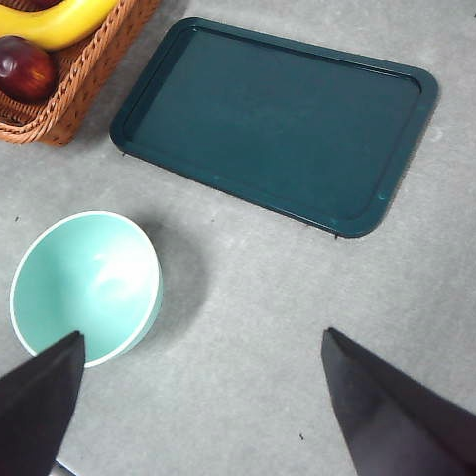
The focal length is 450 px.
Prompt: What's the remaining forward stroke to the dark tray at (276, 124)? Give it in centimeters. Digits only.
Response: 30.7

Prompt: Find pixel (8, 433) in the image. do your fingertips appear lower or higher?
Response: higher

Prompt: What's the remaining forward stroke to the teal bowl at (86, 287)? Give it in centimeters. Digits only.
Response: 24.2

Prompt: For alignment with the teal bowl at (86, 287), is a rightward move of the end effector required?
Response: no

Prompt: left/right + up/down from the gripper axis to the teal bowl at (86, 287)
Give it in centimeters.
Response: left: 10.1 / down: 10.9

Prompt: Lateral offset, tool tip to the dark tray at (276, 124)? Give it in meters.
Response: right: 0.065

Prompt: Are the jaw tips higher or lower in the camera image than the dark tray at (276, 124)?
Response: lower

